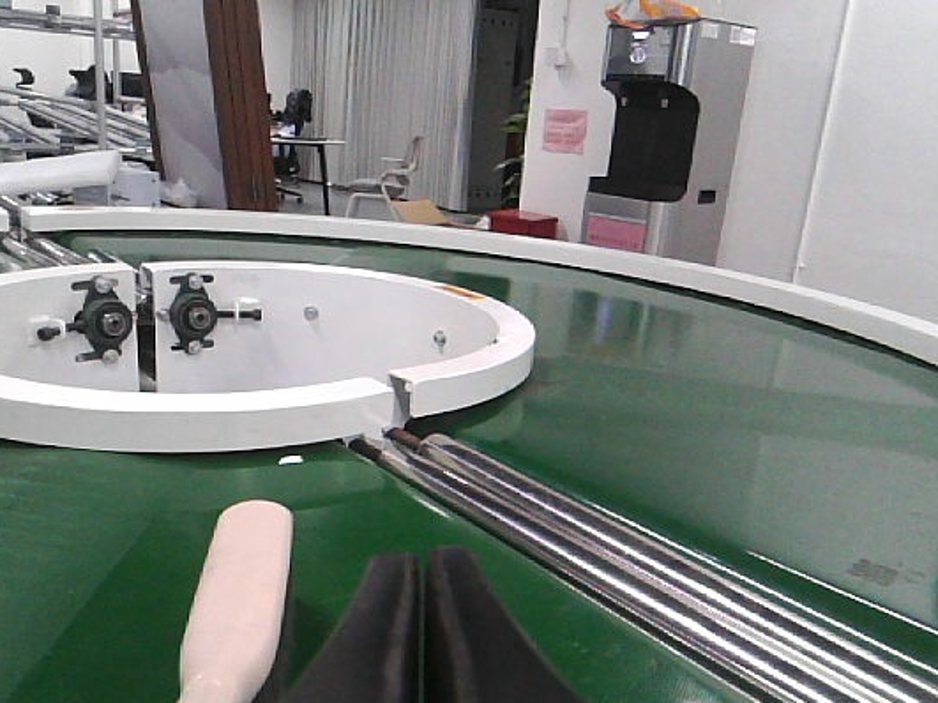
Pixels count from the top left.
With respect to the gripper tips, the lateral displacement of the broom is 0.07 metres to the left.
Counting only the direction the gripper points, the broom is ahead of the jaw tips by 0.19 metres.
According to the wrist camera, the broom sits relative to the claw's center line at 0.14 metres down.
